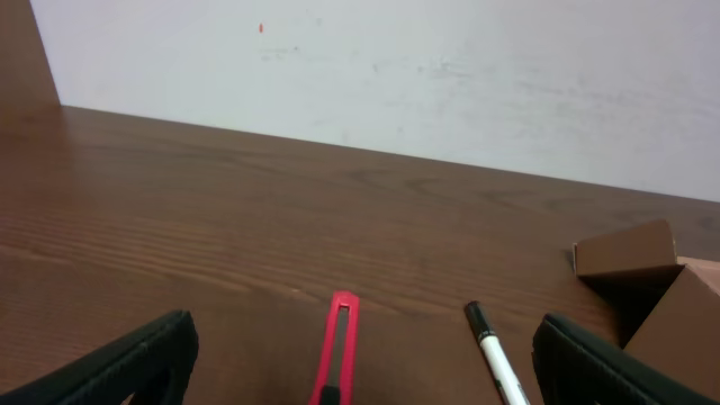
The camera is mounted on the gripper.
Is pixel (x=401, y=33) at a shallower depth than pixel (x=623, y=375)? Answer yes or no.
No.
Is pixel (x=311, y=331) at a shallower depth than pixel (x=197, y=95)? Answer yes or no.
Yes.
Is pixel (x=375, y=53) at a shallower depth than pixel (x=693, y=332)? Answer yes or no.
No.
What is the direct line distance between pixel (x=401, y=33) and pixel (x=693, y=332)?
About 47.5 centimeters.
